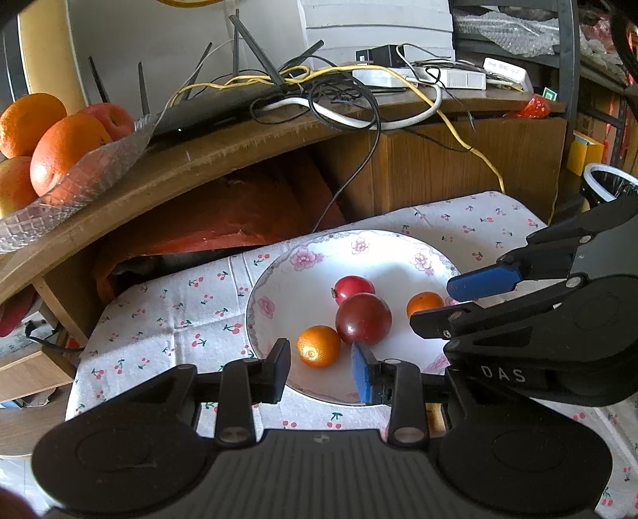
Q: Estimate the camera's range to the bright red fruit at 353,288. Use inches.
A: 9.5 in or so.
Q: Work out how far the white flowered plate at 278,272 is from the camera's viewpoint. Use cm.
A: Looks like 27.3 cm.
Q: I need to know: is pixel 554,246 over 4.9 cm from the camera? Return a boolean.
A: true
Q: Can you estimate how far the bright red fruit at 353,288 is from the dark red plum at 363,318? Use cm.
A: About 4.0 cm apart.
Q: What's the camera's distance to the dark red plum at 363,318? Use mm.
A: Estimated at 206 mm.
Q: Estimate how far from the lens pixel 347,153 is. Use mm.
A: 393 mm from the camera.
